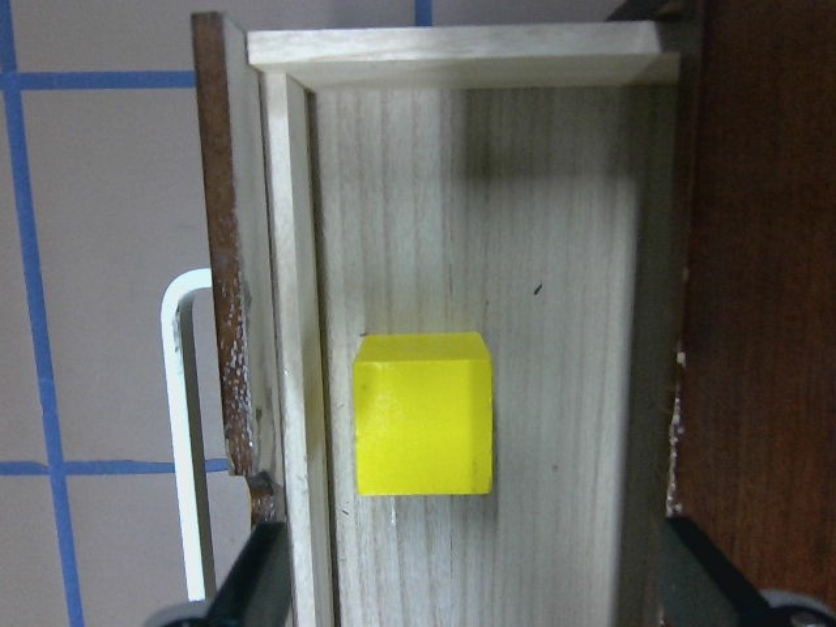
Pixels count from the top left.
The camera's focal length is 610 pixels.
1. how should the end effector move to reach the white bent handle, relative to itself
0.104 m left / 0.051 m up / 0.071 m forward
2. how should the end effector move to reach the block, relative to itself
0.013 m left / 0.026 m up / 0.057 m forward
